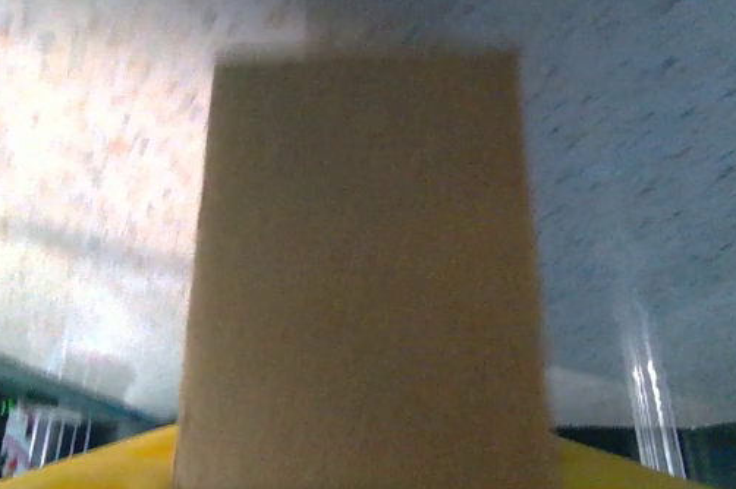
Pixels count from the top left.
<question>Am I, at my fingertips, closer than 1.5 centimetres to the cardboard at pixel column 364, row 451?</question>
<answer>No.</answer>
